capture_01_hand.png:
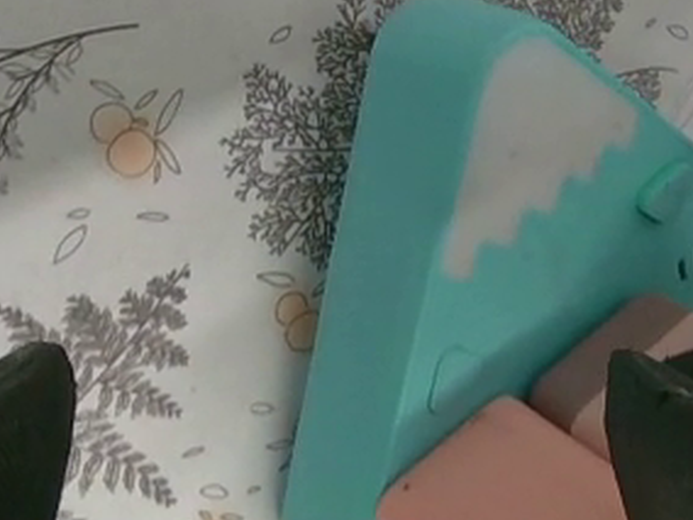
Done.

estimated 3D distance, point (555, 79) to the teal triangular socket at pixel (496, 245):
3.4 centimeters
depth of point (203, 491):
21.9 centimeters
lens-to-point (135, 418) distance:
20.6 centimeters
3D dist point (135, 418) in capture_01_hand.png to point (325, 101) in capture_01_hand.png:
8.1 centimeters
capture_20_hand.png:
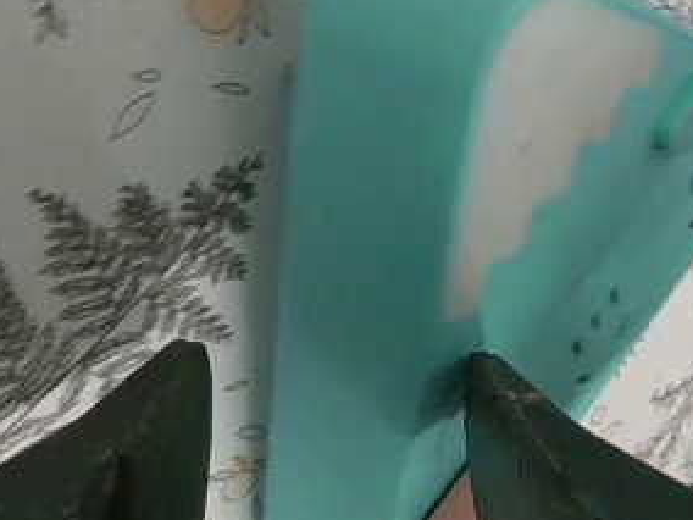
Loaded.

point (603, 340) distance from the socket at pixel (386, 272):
6.5 centimeters
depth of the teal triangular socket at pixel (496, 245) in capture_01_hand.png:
18.9 centimeters
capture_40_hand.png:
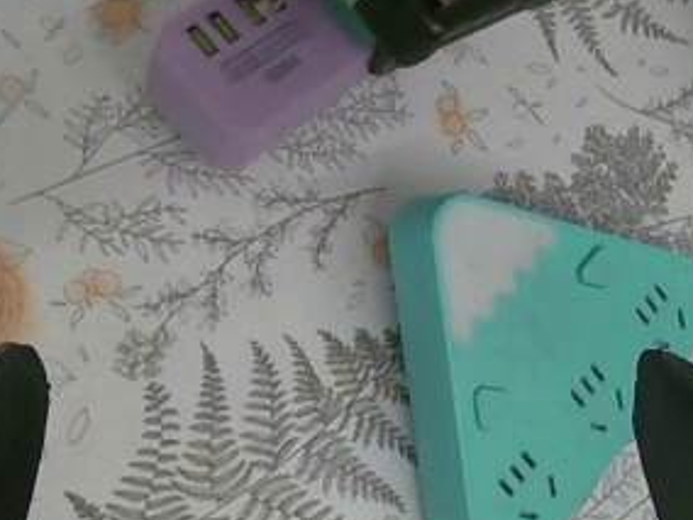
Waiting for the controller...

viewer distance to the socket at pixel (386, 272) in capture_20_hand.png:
13.8 centimeters
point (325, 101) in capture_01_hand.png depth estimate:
21.4 centimeters
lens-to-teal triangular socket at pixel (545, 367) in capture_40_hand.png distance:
33.6 centimeters
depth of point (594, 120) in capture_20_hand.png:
14.4 centimeters
